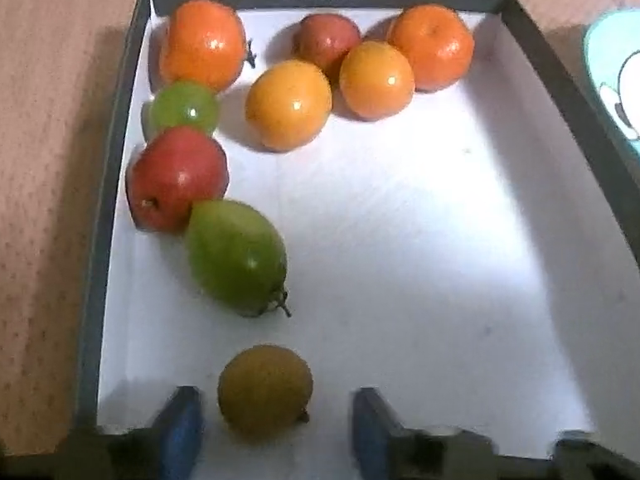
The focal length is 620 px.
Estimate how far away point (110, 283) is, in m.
0.182
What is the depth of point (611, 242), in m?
0.197
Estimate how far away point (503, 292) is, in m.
0.207
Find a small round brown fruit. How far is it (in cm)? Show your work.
Location: (263, 390)
Edges: (221, 413), (308, 369)
Apparent span = sqrt((308 - 221)^2 + (413 - 369)^2) = 97 px
Actual span: about 2.6 cm
Distance from the camera = focal length * actual span / apparent span = 620 * 2.6 / 97 = 16.6 cm
